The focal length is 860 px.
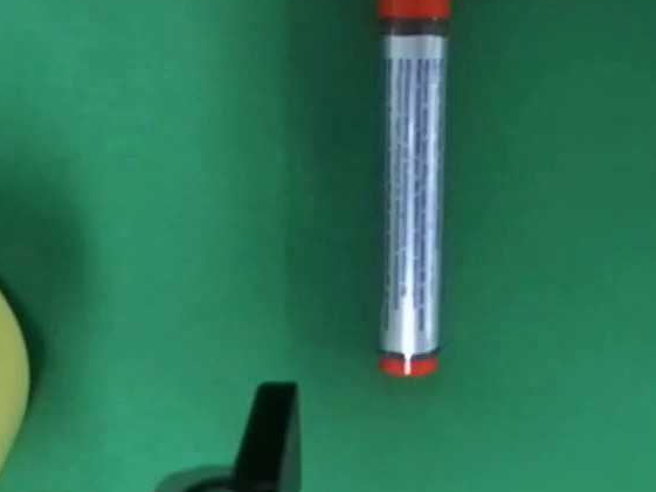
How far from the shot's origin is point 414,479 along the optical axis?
263 mm

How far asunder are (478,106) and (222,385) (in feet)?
0.352

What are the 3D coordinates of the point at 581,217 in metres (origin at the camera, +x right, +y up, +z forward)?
(0.074, 0.008, 0.246)

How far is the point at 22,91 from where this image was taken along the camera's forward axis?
225 millimetres

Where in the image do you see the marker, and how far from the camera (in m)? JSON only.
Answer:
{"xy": [412, 196], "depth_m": 0.226}

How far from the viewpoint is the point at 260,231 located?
23.9 cm

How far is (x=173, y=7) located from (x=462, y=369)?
0.422 ft

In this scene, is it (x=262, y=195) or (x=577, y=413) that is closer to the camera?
(x=262, y=195)

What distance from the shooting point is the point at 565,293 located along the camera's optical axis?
252mm

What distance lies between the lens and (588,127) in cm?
24.0

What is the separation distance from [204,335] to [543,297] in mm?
100

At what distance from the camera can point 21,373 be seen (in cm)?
22.8

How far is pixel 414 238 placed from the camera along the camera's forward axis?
229 millimetres

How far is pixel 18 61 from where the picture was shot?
0.223m

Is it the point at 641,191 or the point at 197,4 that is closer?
the point at 197,4

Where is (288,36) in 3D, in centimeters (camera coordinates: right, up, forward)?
(-1.0, 5.4, 22.7)
